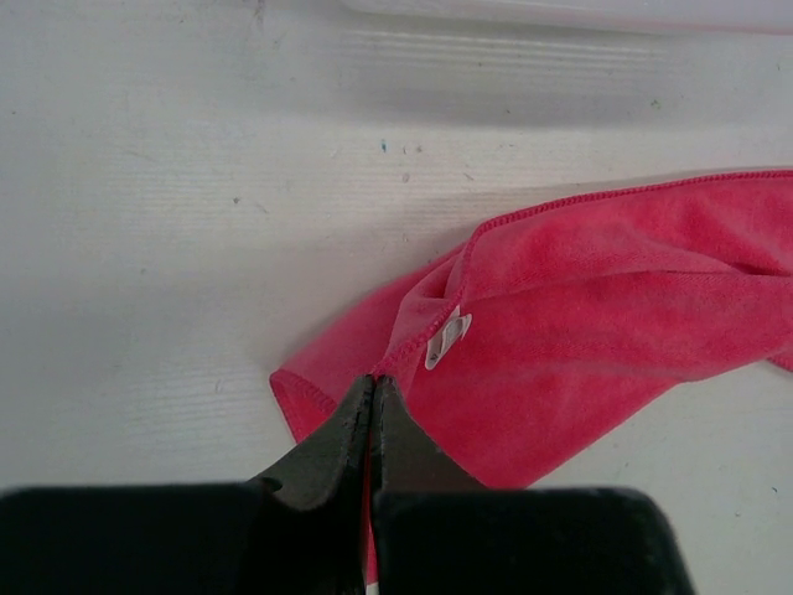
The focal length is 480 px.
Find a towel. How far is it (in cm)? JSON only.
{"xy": [576, 306], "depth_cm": 26.5}
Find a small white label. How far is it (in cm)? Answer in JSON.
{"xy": [459, 325], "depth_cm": 24.3}
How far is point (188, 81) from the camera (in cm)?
22.3
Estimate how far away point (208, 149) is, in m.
0.228
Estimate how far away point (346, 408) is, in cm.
11.2
